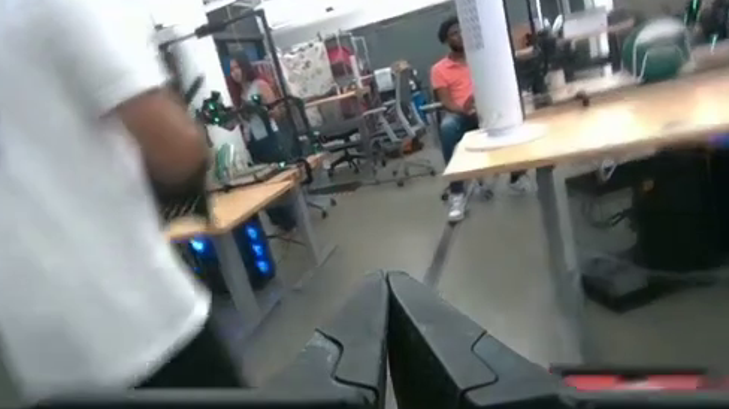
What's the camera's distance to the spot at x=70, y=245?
Approx. 0.56 m.

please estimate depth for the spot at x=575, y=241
Approx. 2.07 m.

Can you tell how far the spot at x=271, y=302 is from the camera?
Approx. 2.79 m.

